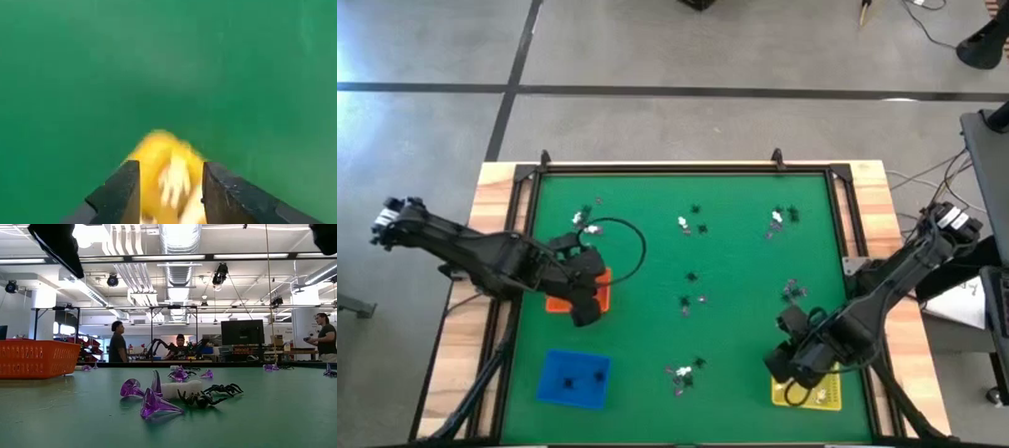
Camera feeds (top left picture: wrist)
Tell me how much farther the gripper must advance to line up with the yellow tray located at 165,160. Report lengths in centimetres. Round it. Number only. 7
